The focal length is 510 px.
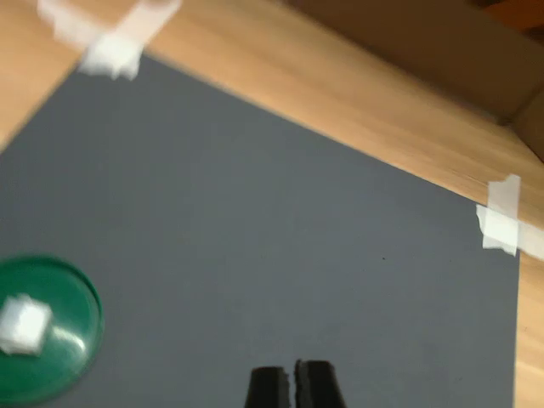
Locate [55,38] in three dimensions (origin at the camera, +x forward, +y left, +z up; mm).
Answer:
(424, 177, 135)

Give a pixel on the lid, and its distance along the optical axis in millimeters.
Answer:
[68,357], 300 millimeters

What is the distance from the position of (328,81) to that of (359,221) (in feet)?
0.492

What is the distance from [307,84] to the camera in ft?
1.557

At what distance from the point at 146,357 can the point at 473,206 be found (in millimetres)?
298

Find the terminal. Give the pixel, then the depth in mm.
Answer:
[25,325], 295 mm

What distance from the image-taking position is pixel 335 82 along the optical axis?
0.487m

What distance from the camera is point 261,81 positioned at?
1.515 ft

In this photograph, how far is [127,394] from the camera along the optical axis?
11.84 inches

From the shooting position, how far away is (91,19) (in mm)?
445

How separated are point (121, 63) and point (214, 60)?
0.261 ft

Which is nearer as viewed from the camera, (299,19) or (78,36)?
(78,36)

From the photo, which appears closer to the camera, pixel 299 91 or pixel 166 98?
pixel 166 98

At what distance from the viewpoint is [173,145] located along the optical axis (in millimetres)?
401

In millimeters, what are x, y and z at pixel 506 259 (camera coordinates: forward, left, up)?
(427, -191, -45)

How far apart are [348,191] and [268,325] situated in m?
0.136

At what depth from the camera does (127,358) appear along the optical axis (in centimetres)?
31.1

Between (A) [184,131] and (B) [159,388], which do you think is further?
(A) [184,131]

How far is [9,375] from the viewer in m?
0.287
